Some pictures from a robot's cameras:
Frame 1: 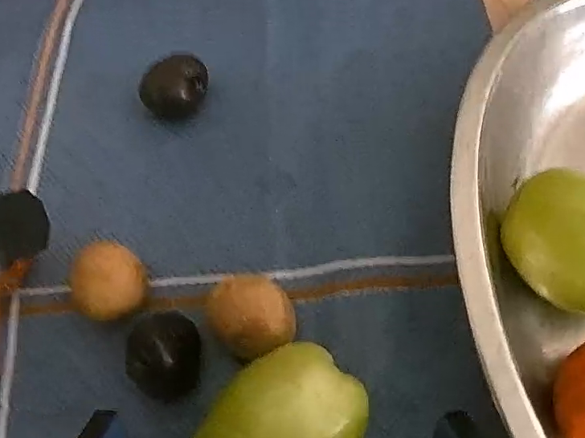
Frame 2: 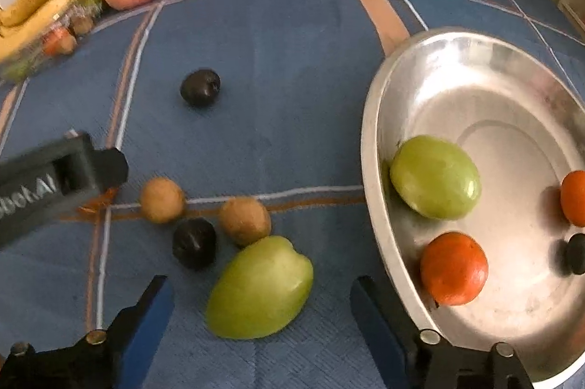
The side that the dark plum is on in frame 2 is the left.
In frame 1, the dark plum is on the left.
